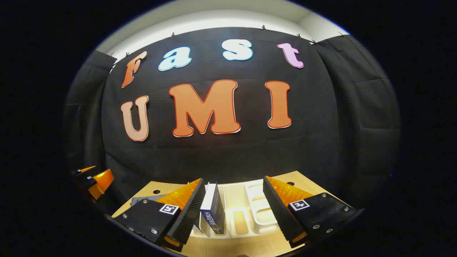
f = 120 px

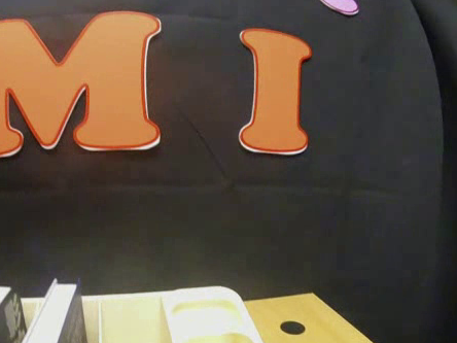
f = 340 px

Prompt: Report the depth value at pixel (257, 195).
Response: 26.0 inches

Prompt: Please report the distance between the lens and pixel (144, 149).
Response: 22.4 inches

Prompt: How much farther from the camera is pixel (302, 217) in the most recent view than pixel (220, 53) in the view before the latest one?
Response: 8.1 inches

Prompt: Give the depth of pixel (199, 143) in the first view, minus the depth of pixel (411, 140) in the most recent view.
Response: -6.7 inches

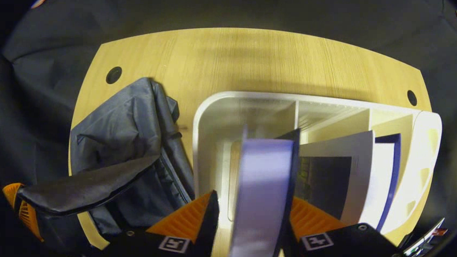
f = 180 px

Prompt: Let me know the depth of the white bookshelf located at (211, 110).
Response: 6.0 inches

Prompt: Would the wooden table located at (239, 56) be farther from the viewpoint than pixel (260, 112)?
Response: yes

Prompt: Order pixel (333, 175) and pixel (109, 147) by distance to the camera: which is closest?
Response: pixel (333, 175)

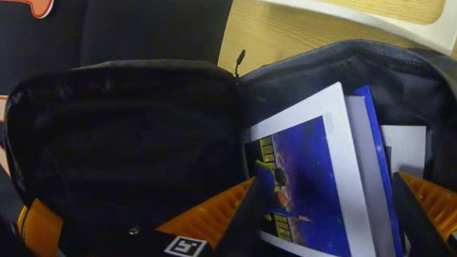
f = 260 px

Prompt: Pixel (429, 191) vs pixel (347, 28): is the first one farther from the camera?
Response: no

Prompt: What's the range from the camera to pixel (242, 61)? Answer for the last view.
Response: 18.9 inches

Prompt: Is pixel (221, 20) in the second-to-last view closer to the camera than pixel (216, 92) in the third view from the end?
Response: yes

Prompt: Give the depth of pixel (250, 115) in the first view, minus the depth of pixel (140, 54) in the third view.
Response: 7.4 inches

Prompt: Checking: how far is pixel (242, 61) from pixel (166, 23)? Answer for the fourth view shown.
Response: 8.6 inches

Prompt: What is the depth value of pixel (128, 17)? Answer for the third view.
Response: 10.9 inches

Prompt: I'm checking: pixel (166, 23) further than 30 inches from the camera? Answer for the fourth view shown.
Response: no

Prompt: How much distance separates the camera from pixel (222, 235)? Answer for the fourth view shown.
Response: 3.9 inches

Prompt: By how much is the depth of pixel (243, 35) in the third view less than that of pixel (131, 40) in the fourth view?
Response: 5.8 inches

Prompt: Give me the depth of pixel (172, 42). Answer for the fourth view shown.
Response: 21.9 inches

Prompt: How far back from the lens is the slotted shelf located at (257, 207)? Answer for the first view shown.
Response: 11.1 inches

